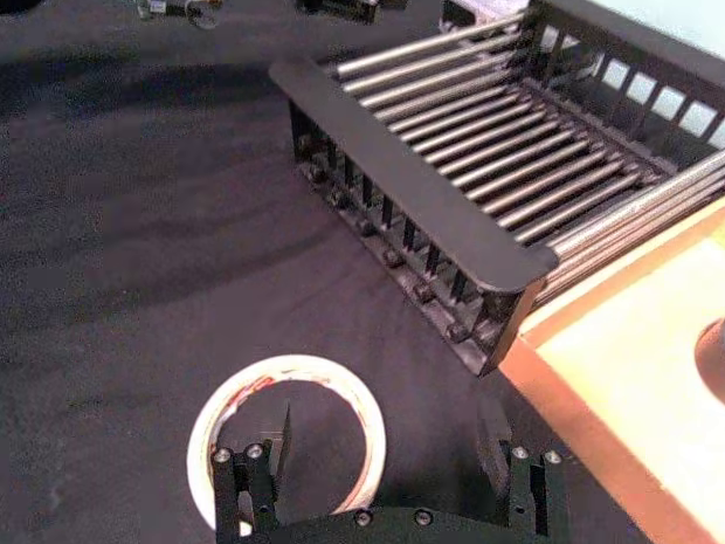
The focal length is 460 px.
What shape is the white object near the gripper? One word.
Ring
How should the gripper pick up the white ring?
Put one finger inside the ring and one outside, then close gently on its rim.
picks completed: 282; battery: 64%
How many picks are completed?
282 picks are completed.
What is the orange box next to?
The orange box is next to the black rack with metal rods.
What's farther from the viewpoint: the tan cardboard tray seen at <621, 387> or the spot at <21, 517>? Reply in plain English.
For the tan cardboard tray seen at <621, 387> versus the spot at <21, 517>, the deeper object is the tan cardboard tray seen at <621, 387>.
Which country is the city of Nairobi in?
Kenya
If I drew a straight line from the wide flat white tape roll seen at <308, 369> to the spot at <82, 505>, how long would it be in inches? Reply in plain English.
Between the wide flat white tape roll seen at <308, 369> and the spot at <82, 505>, the distance is 4.7 inches.
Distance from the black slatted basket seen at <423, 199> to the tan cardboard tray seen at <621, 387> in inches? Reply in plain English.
The vector from the tan cardboard tray seen at <621, 387> to the black slatted basket seen at <423, 199> has a length of 5.9 inches.
